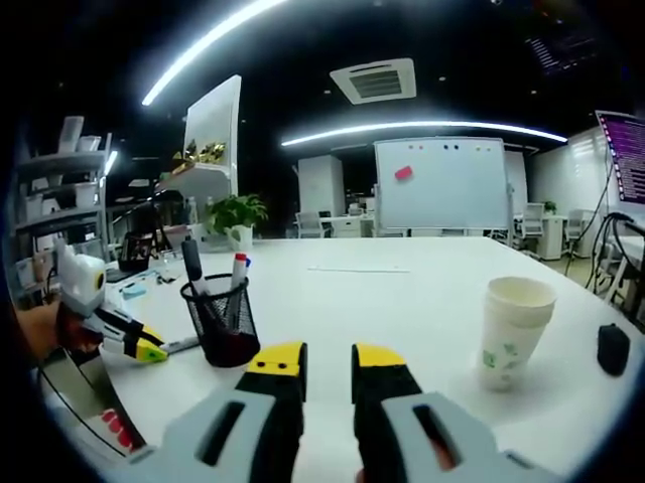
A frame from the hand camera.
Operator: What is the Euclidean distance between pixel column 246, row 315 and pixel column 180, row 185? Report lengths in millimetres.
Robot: roughly 1629 millimetres
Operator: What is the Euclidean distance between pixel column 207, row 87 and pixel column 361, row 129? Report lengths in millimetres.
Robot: roughly 2960 millimetres
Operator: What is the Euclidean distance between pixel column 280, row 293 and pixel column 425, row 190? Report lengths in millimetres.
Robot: roughly 1122 millimetres
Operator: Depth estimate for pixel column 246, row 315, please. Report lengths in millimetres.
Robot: roughly 228 millimetres
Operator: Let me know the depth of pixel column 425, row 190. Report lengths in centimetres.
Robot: roughly 121 centimetres
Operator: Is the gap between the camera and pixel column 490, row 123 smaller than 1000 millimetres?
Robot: no
